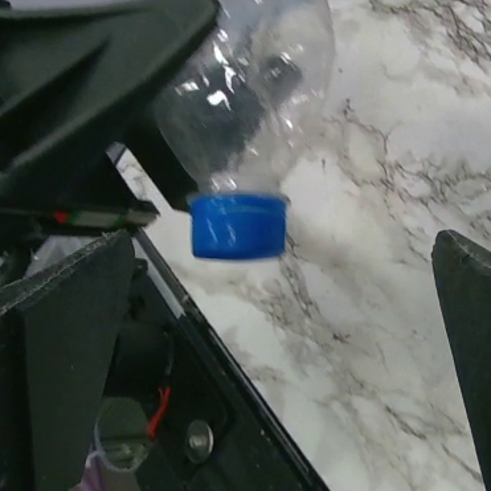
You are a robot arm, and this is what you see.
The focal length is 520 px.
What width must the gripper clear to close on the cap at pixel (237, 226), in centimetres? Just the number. 2.0
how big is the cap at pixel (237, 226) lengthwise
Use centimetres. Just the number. 2.8
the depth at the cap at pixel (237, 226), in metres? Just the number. 0.150
